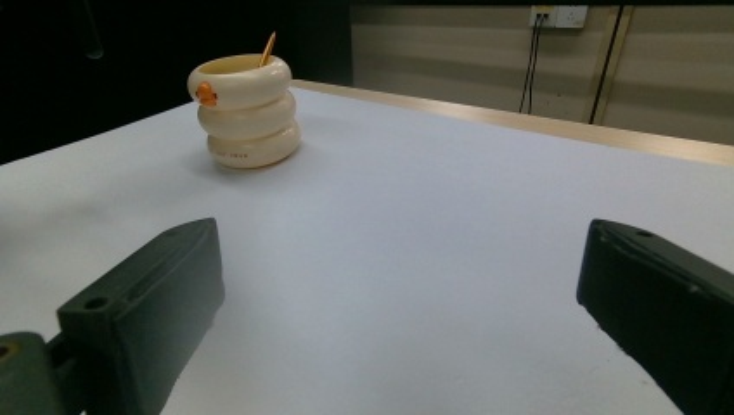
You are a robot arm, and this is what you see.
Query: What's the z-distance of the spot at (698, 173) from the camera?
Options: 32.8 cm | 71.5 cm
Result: 32.8 cm
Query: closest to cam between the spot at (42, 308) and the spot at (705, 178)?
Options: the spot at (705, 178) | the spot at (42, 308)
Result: the spot at (42, 308)
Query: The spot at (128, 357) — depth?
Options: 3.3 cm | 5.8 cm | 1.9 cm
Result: 5.8 cm
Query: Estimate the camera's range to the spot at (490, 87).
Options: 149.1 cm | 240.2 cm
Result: 149.1 cm
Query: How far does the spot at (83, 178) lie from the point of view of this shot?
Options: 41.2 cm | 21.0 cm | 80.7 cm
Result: 41.2 cm
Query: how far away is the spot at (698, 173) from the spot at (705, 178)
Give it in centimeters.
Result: 0.9 cm
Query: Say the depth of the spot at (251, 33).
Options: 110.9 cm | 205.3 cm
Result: 110.9 cm
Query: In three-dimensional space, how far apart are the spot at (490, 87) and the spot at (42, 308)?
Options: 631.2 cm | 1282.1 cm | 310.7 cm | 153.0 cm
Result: 153.0 cm
